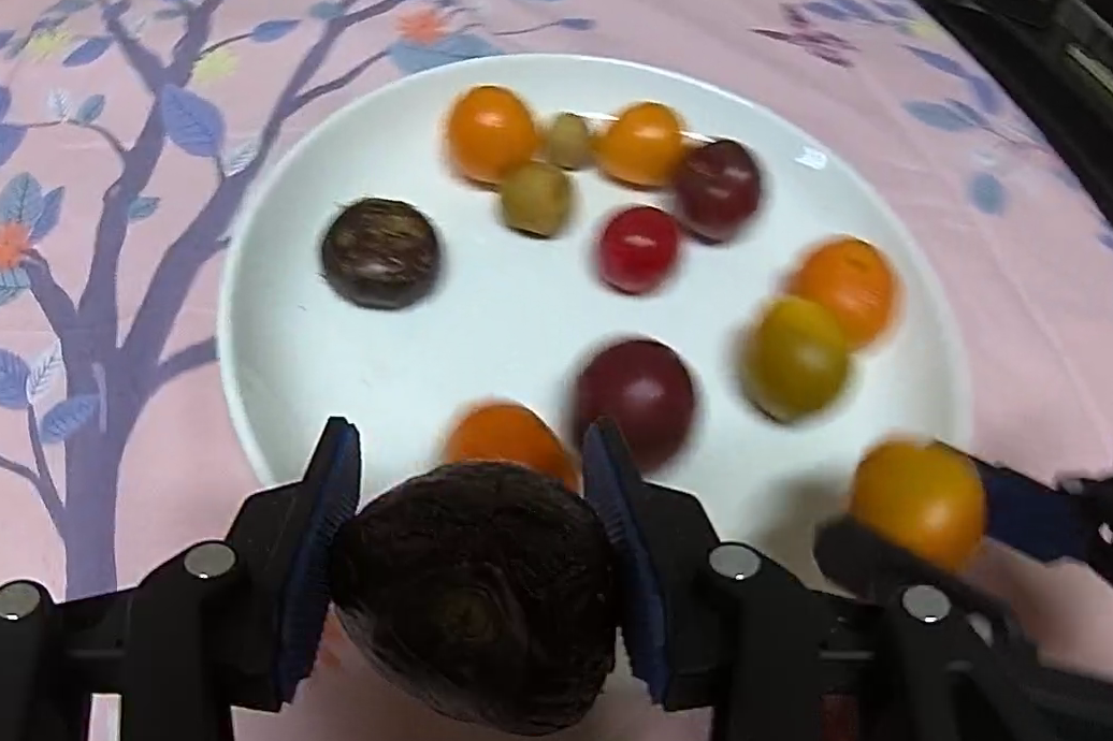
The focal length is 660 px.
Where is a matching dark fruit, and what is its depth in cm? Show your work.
Location: (381, 251)
Edges: (319, 254), (443, 254)
Size in pixels = 443 - 319 = 124 px
Actual size ≈ 4.1 cm
Distance = focal length * actual size / size in pixels = 660 * 4.1 / 124 = 21.8 cm
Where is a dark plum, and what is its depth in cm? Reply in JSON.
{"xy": [635, 400], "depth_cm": 16.8}
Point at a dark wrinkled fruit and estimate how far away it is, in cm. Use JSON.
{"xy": [478, 609], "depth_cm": 8.1}
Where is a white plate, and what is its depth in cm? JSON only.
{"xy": [509, 299], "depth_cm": 23.4}
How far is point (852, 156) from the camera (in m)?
0.305
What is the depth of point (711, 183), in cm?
23.6
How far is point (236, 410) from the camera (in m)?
0.165
